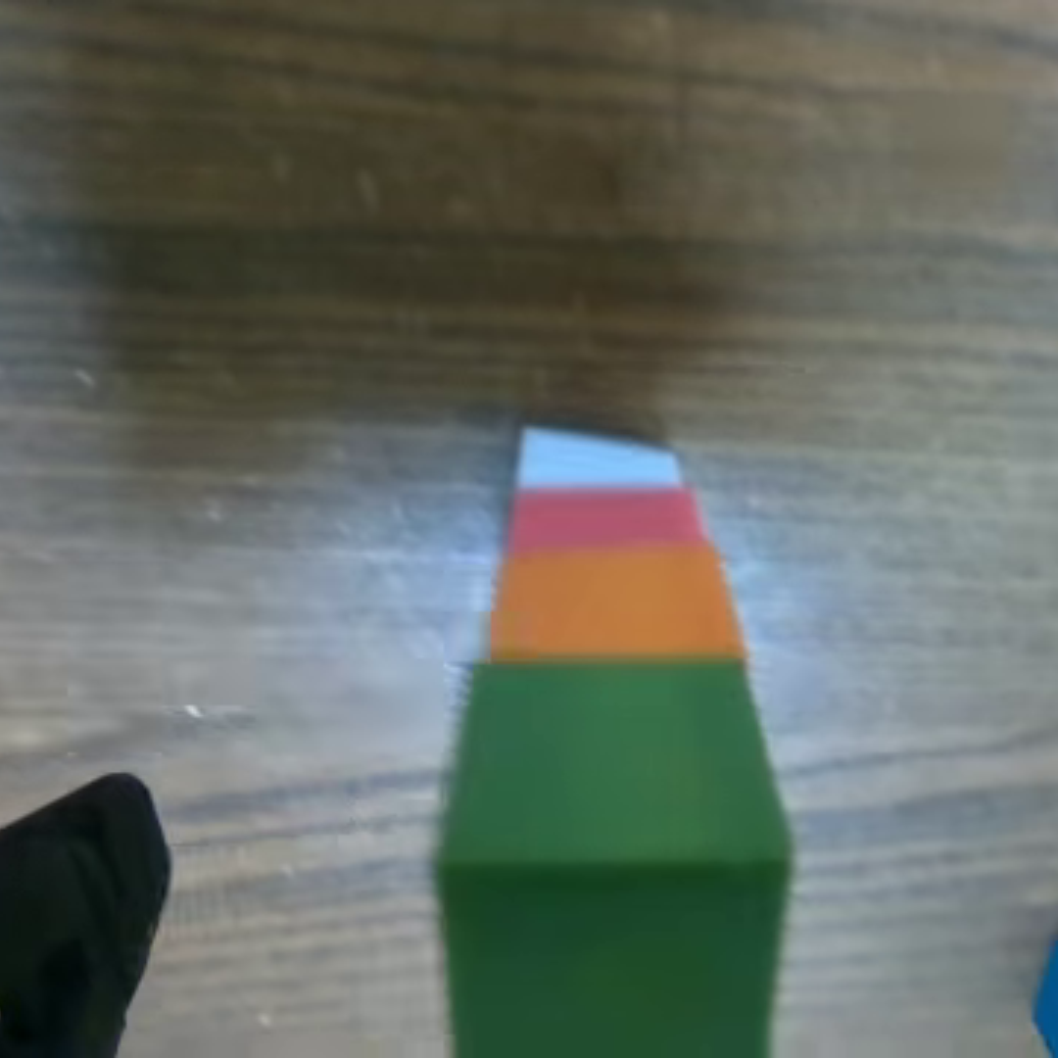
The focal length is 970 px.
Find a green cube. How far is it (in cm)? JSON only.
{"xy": [612, 824], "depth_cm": 7.1}
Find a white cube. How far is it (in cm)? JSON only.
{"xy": [598, 459], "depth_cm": 16.1}
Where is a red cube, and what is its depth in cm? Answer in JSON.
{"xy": [606, 521], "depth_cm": 12.1}
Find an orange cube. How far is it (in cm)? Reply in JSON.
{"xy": [618, 601], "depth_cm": 10.1}
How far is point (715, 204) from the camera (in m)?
0.15
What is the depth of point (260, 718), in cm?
18.2
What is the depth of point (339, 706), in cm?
18.2
